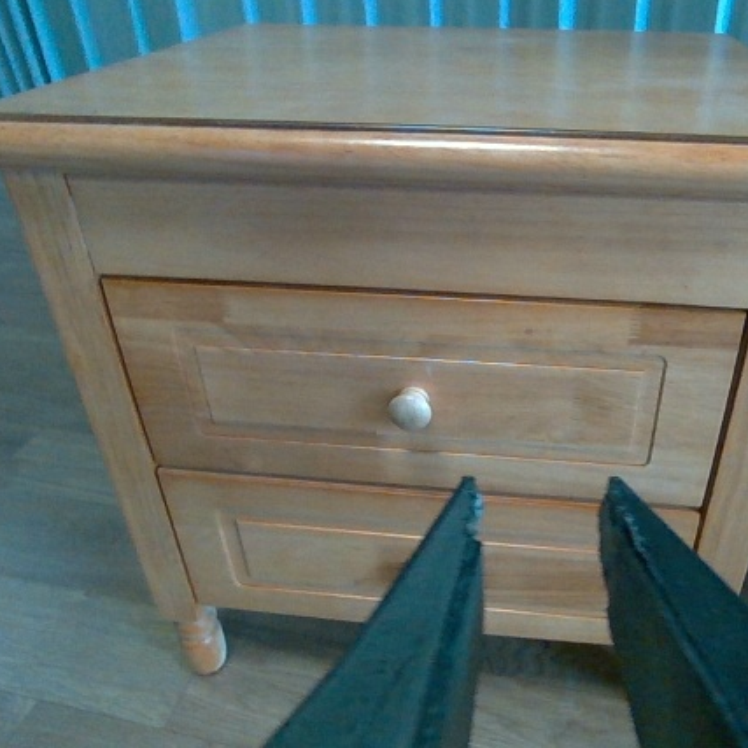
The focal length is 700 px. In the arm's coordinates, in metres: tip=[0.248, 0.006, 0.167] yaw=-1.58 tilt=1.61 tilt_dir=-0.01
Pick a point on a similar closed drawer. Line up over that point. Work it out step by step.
Similar closed drawer: pixel (363, 545)
Spot straight below the gripper: below the image
Gap right in the image ~ -0.091 m
Gap up in the image ~ 0.295 m
Image right, in the arm's axes = (cos(yaw), sin(yaw)) = (cos(-1.58), sin(-1.58)) = (-0.009, -1.000)
Image up, in the arm's axes = (-sin(yaw), cos(yaw)) = (1.000, -0.009)
Move = gap right * image right + gap up * image up = -0.091 * (-0.009, -1.000) + 0.295 * (1.000, -0.009) = (0.296, 0.088) m
Goal = tip + move = (0.248, 0.006) + (0.296, 0.088) = (0.544, 0.094) m
Length of the move = sqrt(0.296**2 + 0.088**2) = 0.309 m
Lined up before the move (within 0.02 m)? 0.309 >= 0.02, so no
